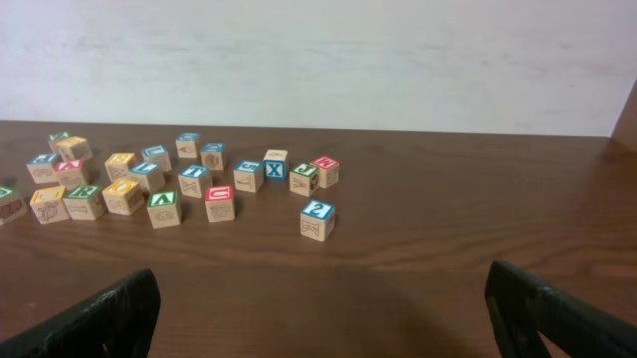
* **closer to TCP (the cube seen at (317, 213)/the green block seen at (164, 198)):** The cube.
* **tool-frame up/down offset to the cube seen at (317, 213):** Down: 10.7 cm.
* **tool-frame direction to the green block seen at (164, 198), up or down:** Down.
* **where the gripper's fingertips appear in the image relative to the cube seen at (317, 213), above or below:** Below.
